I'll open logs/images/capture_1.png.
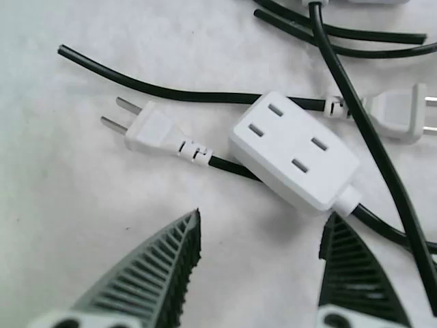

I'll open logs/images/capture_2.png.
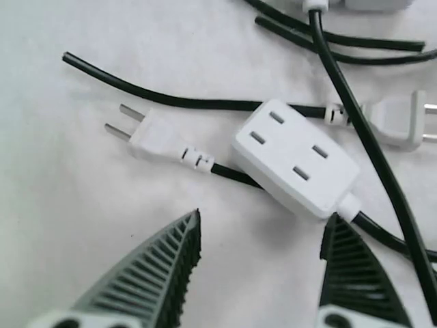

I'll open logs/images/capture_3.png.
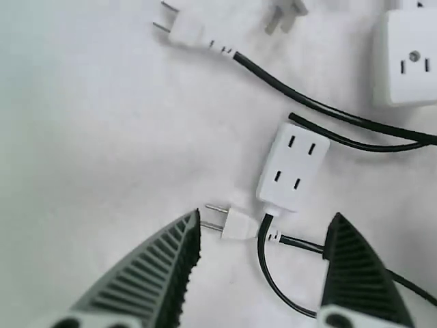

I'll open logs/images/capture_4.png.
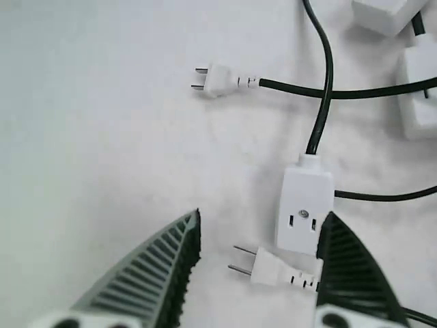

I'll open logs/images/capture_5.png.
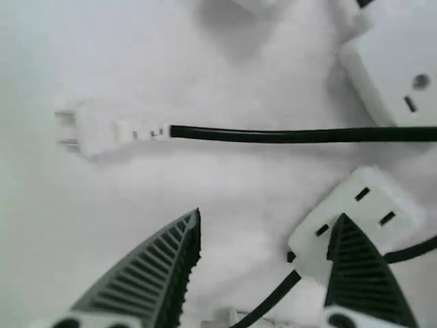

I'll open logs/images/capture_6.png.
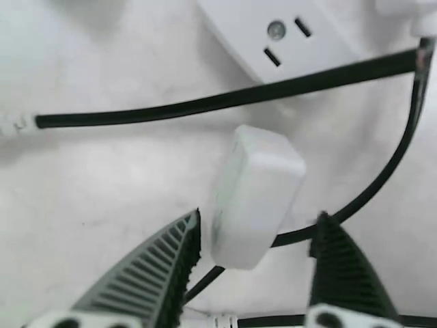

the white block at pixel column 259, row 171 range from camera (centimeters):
9
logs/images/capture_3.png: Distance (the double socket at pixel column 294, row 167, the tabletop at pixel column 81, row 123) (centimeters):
13
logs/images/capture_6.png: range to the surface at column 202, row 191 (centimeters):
12
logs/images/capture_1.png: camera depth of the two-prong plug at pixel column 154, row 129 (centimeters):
13
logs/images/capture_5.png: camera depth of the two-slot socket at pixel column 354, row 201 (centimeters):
13
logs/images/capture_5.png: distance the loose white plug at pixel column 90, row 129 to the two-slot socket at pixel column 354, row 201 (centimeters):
11
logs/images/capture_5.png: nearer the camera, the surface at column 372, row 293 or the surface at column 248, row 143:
surface at column 372, row 293
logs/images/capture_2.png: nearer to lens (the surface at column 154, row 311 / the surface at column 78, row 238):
surface at column 154, row 311
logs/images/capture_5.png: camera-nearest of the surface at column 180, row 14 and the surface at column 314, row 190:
surface at column 180, row 14
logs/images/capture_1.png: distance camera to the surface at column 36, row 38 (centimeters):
15
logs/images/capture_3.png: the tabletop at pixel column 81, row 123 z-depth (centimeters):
18
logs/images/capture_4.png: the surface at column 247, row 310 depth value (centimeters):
18
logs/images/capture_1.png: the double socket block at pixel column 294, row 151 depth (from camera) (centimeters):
11
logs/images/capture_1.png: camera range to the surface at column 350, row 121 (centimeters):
13
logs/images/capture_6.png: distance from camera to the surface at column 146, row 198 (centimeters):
12
